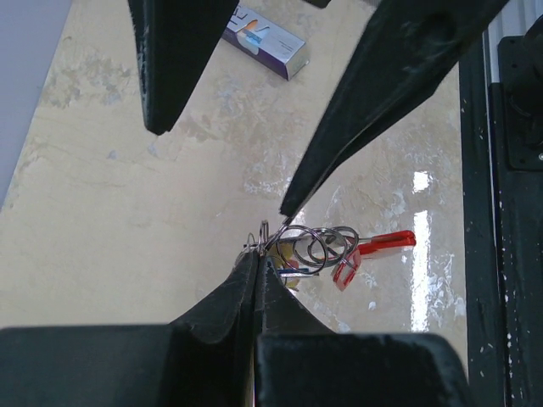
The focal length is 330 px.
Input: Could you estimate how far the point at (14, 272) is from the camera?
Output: 19.8 in
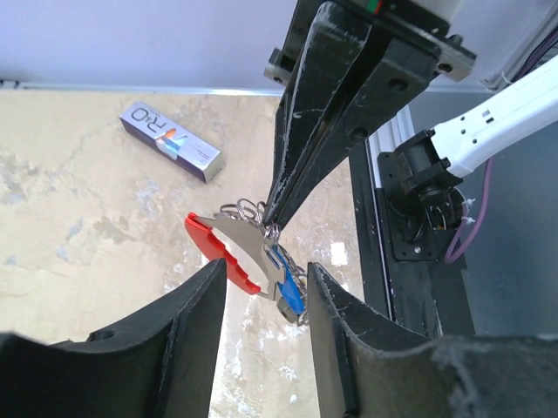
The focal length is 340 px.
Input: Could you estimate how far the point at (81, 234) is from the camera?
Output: 20.5 in
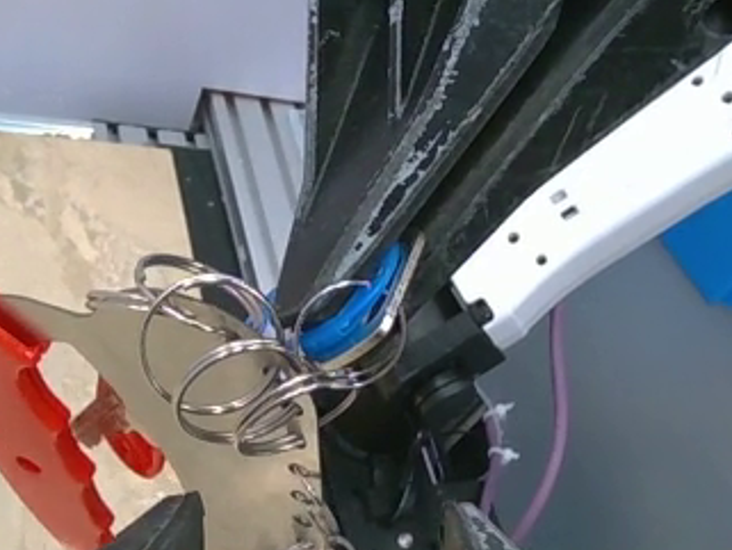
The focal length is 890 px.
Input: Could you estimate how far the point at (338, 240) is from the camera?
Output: 5.5 in
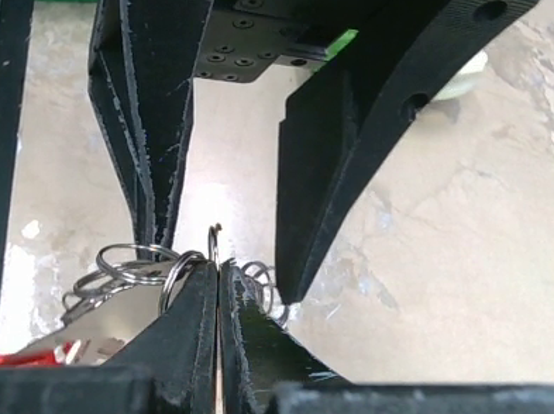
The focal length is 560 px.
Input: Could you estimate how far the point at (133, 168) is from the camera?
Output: 7.1 in
